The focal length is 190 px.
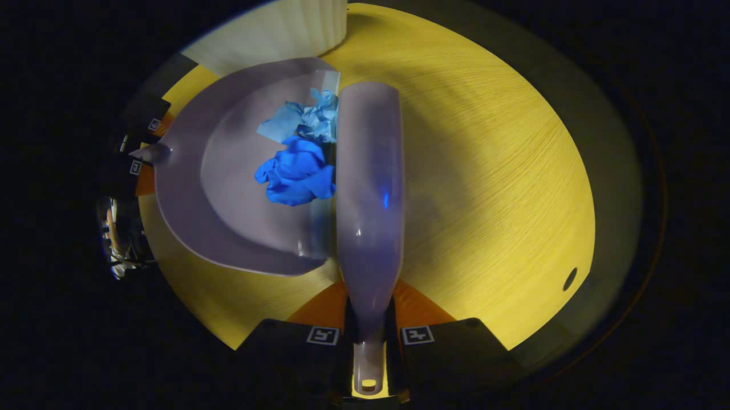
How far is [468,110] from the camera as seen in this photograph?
121 millimetres

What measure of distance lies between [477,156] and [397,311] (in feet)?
0.47

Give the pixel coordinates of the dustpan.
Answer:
(228, 193)

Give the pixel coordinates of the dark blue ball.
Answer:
(296,170)

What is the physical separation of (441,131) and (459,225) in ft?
0.29

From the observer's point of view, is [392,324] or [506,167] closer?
[392,324]

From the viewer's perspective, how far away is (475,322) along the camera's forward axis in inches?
2.30

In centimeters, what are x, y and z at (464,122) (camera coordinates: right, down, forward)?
(8.4, -8.5, 12.2)

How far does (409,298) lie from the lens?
0.314 feet

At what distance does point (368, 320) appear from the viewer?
88 millimetres

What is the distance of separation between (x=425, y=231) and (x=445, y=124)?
100 millimetres

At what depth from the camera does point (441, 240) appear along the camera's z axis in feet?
0.45

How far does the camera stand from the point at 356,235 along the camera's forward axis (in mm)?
85

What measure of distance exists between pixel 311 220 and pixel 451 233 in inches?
4.50

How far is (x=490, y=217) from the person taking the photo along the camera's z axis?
0.435 ft

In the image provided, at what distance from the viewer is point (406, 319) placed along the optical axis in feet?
0.25

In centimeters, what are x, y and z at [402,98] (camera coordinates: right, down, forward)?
(3.0, -10.3, 12.1)

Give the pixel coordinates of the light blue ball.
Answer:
(311, 123)

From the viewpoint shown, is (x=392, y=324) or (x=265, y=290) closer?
(x=392, y=324)

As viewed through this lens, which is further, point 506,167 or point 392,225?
point 506,167
